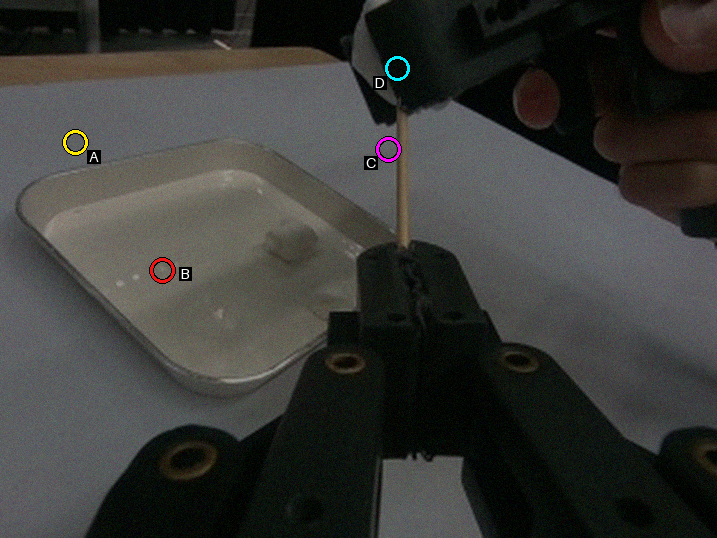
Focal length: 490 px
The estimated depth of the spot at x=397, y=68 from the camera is 4 inches.
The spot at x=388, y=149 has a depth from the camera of 16 inches.
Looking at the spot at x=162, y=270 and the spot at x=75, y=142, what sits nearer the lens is the spot at x=162, y=270.
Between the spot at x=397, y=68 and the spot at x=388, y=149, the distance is 12 inches.
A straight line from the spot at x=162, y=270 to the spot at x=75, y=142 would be 5 inches long.
